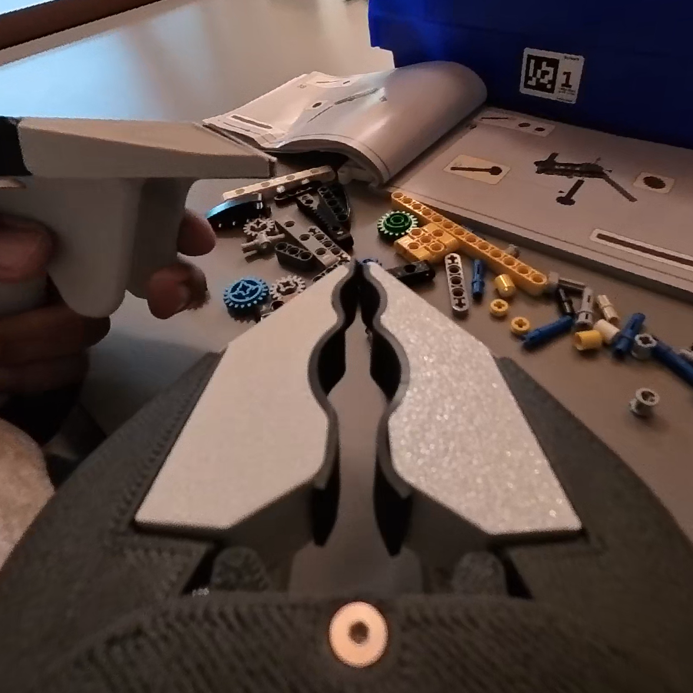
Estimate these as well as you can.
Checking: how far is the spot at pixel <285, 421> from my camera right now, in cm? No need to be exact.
8 cm.

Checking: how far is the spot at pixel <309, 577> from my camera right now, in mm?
151 mm.

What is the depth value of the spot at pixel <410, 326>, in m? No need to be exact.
0.10 m.

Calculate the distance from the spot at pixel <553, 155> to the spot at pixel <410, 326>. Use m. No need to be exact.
0.24 m.

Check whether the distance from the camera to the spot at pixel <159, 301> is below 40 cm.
Yes.

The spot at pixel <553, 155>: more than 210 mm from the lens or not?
Yes.

